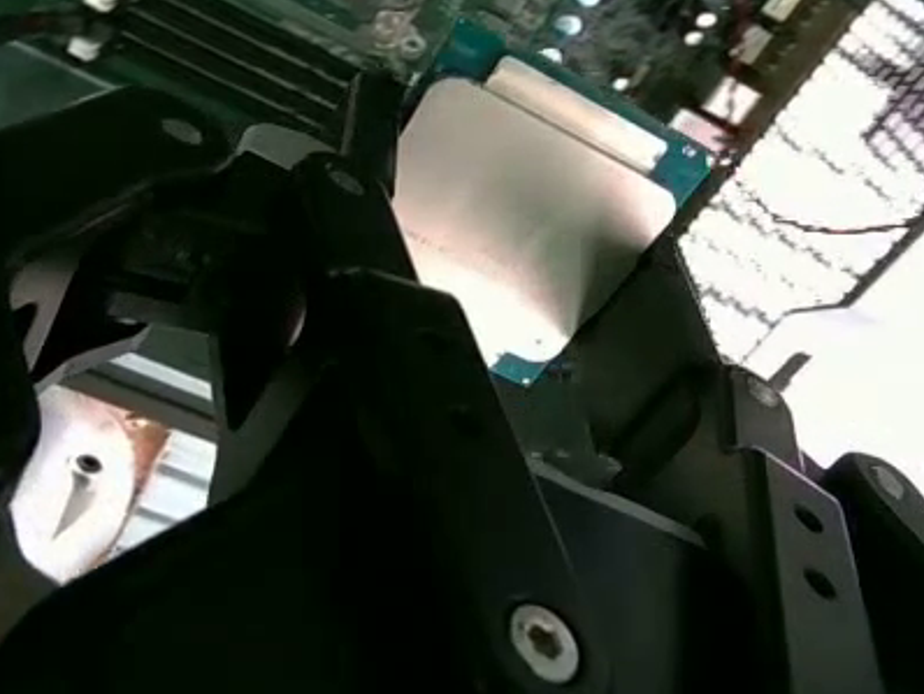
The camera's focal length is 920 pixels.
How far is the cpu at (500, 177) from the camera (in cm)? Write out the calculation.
Real size ≈ 4.4 cm
Opposite edges: (415, 106), (622, 279)
Apparent size = √((622 - 415)² + (279 - 106)²) = 270 px
Distance = focal length × real size / apparent size = 920 × 4.4 / 270 = 15.0 cm
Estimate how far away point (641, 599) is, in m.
0.082
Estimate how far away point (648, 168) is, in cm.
14.5
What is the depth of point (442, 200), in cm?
14.0
